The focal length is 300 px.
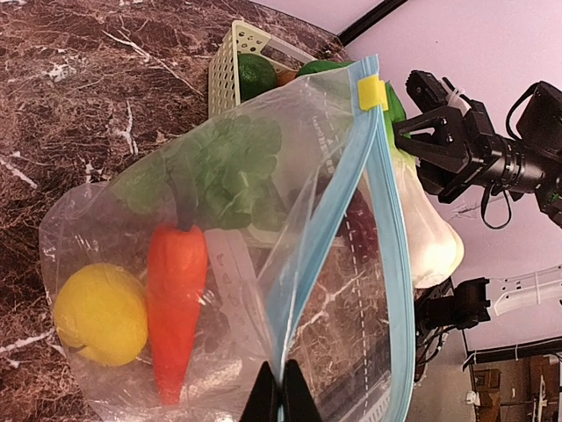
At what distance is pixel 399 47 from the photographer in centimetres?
70.7

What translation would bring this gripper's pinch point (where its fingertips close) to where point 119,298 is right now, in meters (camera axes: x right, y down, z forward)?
(-0.112, 0.008, 0.098)

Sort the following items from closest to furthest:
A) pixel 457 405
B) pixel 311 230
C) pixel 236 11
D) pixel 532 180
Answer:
pixel 311 230 → pixel 532 180 → pixel 236 11 → pixel 457 405

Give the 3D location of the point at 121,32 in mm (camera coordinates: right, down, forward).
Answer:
(-204, -240, 321)

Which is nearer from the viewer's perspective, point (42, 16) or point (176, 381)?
point (176, 381)

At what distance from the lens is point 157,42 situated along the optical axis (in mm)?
353

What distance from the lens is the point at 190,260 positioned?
0.193m

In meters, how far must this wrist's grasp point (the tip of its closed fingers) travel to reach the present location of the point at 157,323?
0.140

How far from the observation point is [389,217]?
0.404ft

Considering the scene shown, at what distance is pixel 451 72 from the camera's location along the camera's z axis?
0.619 m

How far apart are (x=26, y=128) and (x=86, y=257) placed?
0.146 metres

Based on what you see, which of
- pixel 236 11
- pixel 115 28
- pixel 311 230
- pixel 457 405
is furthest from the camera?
pixel 457 405

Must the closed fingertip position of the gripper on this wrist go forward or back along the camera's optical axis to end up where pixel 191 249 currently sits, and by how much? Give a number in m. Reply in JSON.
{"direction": "forward", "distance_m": 0.101}

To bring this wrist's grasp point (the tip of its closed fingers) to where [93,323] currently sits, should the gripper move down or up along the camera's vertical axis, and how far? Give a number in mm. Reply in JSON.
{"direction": "down", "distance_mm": 24}

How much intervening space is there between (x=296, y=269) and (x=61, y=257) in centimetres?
22.9

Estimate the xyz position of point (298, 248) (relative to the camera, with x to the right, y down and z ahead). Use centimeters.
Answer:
(0.8, 1.1, 9.4)

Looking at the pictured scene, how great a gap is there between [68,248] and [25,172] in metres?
0.086

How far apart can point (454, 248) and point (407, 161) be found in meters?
0.086

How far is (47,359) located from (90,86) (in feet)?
0.925

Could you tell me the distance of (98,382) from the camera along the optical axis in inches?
7.74

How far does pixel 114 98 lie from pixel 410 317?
346 mm

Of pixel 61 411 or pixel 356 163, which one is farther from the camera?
pixel 61 411

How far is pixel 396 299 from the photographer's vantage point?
130 millimetres

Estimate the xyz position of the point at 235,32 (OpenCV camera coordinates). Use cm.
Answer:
(-4.8, -22.9, 33.6)

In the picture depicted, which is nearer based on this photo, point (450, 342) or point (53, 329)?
point (53, 329)

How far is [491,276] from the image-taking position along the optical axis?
62.4cm

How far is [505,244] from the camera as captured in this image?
0.591 m
